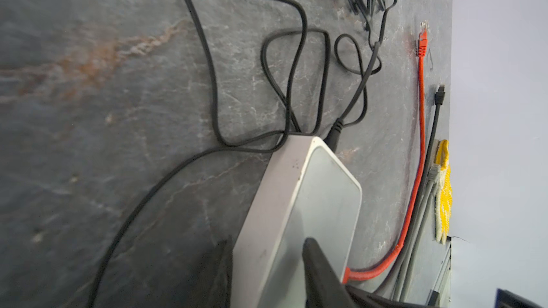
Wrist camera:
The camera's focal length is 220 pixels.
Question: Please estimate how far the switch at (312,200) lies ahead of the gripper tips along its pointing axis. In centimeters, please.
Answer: 1.8 centimeters.

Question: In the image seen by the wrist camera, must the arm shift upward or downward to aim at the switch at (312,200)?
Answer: Up.

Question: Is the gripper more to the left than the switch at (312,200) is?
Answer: Yes.

